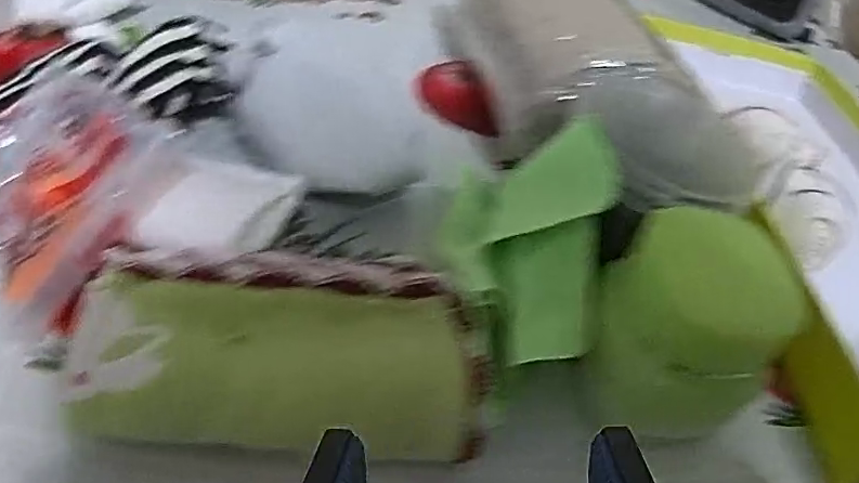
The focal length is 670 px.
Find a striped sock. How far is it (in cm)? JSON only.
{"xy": [171, 66], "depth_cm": 20.8}
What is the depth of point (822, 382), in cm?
20.9
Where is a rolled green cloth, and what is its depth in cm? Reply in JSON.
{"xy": [280, 364], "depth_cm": 16.0}
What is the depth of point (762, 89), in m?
0.397
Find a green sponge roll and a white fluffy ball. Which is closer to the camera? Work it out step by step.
Green sponge roll: pixel (691, 321), depth: about 15.8 cm
White fluffy ball: pixel (334, 115), depth: about 22.3 cm
Compare the depths: 15.8 < 22.3
Closer: green sponge roll
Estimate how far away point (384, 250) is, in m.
0.230
